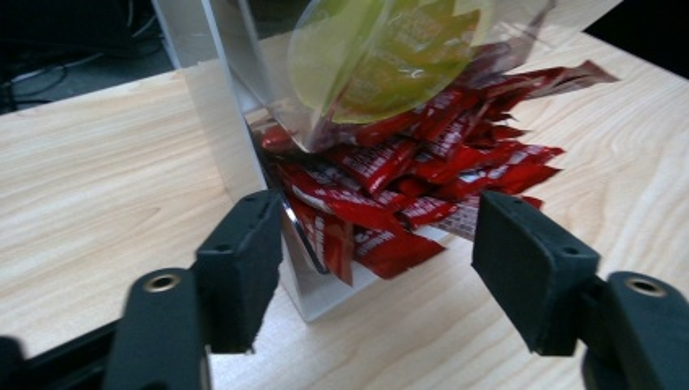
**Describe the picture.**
An open black gripper faces a dispenser full of red packets on a light wooden table, with a yellow-green round label on its clear front.

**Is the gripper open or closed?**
The gripper is open.

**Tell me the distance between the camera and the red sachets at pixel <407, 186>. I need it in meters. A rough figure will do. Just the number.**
0.14

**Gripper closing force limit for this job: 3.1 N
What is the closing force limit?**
3.1 N

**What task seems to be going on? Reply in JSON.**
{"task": "picking a red packet from the dispenser"}

